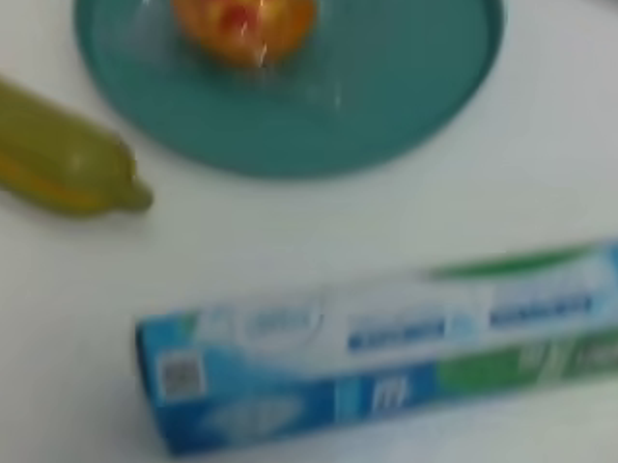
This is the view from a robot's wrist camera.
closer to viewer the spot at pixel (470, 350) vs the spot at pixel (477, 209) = spot at pixel (470, 350)
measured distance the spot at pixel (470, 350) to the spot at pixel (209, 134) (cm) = 18
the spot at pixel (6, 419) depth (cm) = 49
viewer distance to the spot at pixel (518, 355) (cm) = 48
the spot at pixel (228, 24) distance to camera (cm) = 58
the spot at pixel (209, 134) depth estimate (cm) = 57
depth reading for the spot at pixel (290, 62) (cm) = 60
